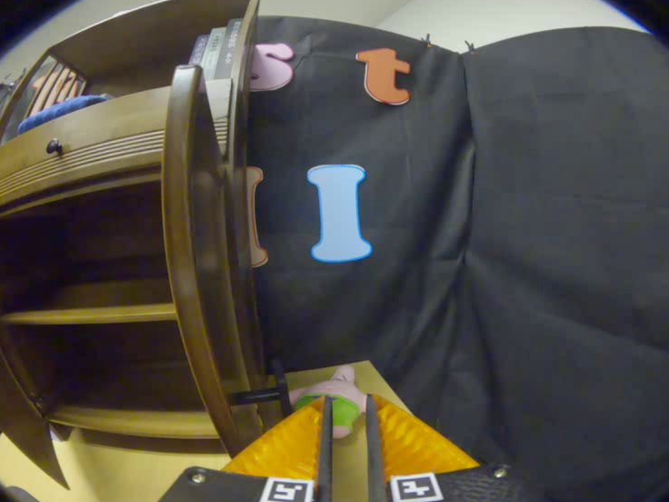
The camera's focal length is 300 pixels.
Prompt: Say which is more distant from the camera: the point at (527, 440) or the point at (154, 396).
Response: point at (527, 440)

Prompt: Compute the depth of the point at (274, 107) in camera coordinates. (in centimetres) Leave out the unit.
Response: 74

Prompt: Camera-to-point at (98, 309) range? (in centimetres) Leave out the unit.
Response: 35

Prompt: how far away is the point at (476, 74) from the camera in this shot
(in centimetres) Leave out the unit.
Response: 79

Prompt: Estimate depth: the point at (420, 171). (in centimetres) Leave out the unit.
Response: 86

